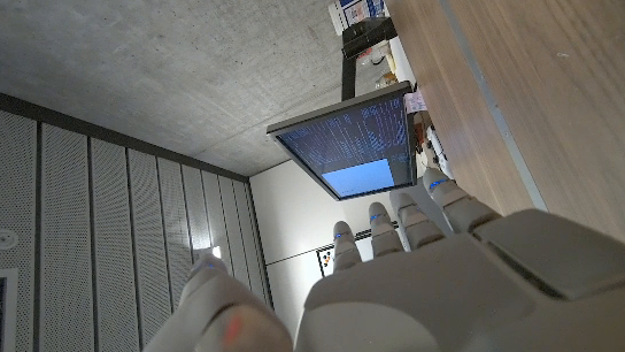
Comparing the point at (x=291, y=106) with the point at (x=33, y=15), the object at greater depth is the point at (x=291, y=106).
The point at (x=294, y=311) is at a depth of 2316 mm.
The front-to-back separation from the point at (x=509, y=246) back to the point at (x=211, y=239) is 1958 mm.
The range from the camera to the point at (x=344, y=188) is 1097 mm.
